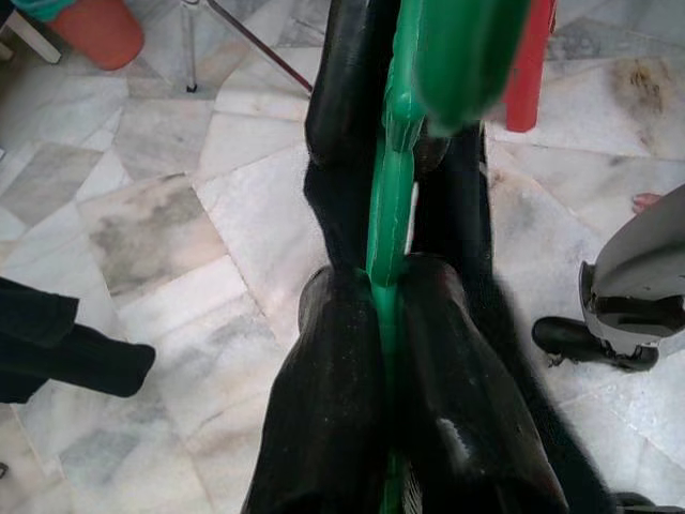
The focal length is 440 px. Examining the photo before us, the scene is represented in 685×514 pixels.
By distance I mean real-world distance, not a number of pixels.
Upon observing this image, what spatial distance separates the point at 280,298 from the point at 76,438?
53.9cm

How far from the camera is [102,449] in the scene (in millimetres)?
903

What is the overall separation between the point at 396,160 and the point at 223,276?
0.945 m

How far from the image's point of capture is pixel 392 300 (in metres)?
0.079

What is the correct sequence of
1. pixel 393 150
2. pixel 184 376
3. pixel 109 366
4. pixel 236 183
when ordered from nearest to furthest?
pixel 393 150
pixel 109 366
pixel 184 376
pixel 236 183

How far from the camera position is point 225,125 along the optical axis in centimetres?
113.4

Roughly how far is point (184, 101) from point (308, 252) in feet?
2.044

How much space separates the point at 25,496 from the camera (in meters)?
0.911

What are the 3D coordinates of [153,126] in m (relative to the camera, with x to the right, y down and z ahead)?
(-0.537, -0.357, 1.198)

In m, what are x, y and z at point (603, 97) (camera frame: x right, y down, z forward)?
(0.552, -0.338, 0.925)

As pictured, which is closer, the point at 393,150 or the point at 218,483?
the point at 393,150

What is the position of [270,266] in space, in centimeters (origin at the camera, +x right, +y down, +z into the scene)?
(-16.8, 2.4, 95.2)

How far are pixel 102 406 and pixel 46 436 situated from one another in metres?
0.146

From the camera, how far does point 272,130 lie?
108.9cm

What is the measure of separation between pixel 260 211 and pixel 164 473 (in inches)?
22.87

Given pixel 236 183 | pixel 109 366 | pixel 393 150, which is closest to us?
pixel 393 150

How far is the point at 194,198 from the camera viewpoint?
107.0 centimetres

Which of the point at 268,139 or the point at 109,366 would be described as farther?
the point at 268,139

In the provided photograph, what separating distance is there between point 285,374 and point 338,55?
0.230ft

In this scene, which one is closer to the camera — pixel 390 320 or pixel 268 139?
pixel 390 320

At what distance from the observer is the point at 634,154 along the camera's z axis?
0.864m

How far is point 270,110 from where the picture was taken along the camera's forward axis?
3.657 feet

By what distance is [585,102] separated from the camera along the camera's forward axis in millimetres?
929
